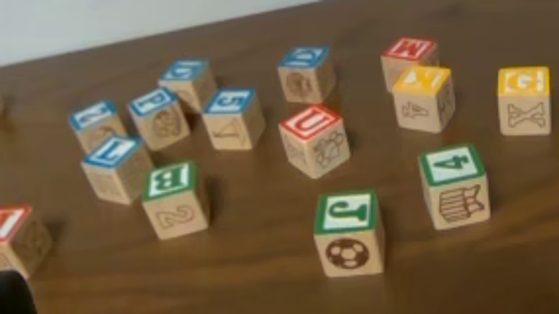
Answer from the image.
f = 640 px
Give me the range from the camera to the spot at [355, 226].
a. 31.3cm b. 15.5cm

a.

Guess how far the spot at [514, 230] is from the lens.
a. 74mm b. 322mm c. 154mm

b.

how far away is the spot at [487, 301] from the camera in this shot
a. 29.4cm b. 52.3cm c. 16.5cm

a.

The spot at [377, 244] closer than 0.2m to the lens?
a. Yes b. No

b.

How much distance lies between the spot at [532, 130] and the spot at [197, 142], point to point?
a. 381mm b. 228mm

b.

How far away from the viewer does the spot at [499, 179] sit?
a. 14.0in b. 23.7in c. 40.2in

a.

